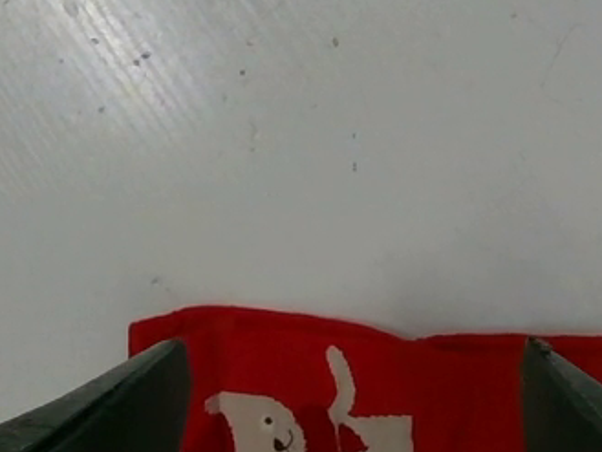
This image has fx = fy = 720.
What's the sideways correction so the jaws line up with the red sock, in inches? left 0.2
Approach-axis distance from fingertips to the red sock, please. Report lengths in inches. 1.2
